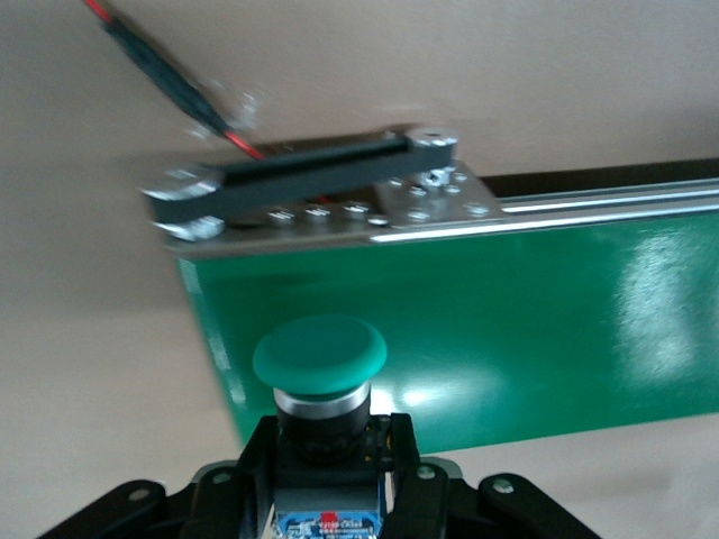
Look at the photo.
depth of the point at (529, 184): 0.240m
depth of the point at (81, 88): 0.186m
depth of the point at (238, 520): 0.093m
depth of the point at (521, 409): 0.238m
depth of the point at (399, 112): 0.209m
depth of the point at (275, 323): 0.186m
